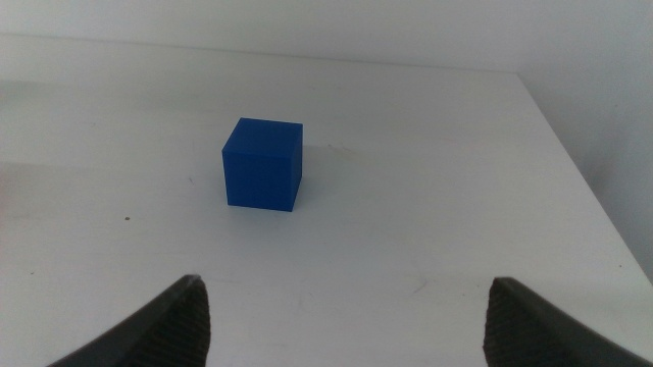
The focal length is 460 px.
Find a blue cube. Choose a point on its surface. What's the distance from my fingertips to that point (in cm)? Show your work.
Where the fingertips would meet: at (352, 305), depth ≈ 11.9 cm
Blue cube: at (262, 164), depth ≈ 34.1 cm
Forward = object depth - fingertip depth = 34.1 - 11.9 = 22.2 cm
Right of the fingertips ≈ -5.4 cm
Down from the fingertips ≈ -4.5 cm
Total distance = √(forward² + right² + down²) = √(22.2² + (-5.4)² + (-4.5)²) = 23.3 cm
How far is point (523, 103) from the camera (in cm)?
56.0
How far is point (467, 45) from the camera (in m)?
0.617
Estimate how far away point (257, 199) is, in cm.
36.3
